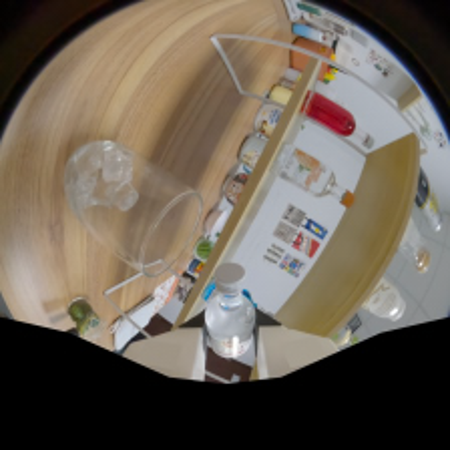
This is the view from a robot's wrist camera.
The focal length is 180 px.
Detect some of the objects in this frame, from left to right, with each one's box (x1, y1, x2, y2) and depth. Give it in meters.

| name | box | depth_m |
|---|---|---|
| clear glass with ice | [64, 141, 203, 277] | 0.079 |
| small food can | [193, 237, 213, 263] | 0.654 |
| small food can | [203, 209, 229, 243] | 0.593 |
| small food can | [223, 173, 249, 207] | 0.542 |
| small food can | [239, 133, 267, 173] | 0.507 |
| small food can | [255, 104, 283, 137] | 0.460 |
| small food can | [269, 84, 291, 104] | 0.448 |
| clear glass bottle | [277, 145, 354, 207] | 0.152 |

